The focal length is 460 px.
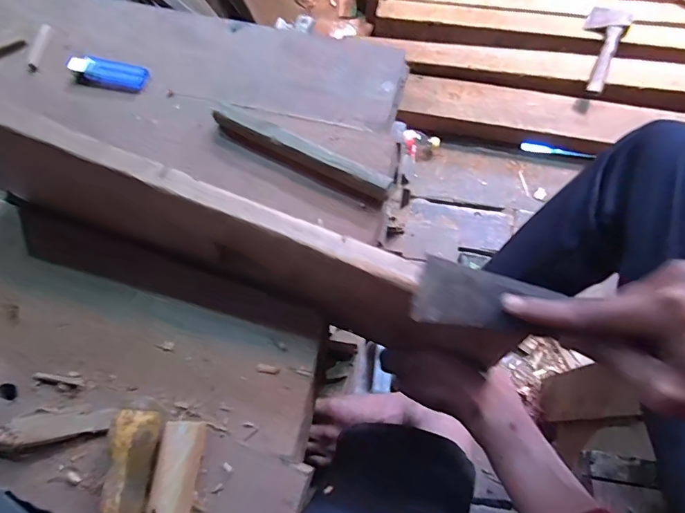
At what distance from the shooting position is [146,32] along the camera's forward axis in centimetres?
50.8

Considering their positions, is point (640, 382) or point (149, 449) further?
point (149, 449)

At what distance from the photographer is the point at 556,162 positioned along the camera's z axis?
47.53 inches

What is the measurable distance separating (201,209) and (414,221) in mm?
860

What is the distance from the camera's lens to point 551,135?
115.9 centimetres

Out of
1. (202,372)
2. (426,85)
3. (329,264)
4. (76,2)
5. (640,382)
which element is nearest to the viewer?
(640,382)

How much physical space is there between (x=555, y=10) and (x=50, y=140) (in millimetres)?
1304

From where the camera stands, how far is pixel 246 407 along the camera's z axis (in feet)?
1.197

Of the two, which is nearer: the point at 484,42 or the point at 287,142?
the point at 287,142

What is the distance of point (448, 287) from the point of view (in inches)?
12.58

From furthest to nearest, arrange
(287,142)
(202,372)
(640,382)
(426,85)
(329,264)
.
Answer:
(426,85) > (287,142) > (202,372) > (329,264) > (640,382)

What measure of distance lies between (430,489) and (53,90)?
0.535 m

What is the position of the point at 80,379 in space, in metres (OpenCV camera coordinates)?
(-0.213, 0.100, 0.377)

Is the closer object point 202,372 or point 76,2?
point 202,372

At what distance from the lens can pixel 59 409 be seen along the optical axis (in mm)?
365

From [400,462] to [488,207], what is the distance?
87.8 cm

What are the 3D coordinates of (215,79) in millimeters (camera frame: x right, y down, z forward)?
(-132, -184, 480)

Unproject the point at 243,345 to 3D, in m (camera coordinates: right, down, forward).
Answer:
(-0.082, 0.073, 0.383)

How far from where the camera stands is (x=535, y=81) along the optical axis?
1.179 metres

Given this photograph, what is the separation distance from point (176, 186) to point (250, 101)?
171 mm

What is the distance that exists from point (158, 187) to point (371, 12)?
3.689ft

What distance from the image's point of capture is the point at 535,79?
117.5 cm

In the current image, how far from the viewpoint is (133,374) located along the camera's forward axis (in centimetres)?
37.9
